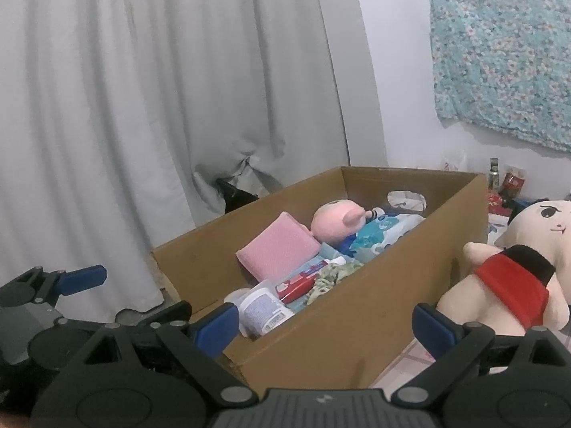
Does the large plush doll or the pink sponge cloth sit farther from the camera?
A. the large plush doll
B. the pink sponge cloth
B.

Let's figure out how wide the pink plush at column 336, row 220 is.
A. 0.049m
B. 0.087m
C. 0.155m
B.

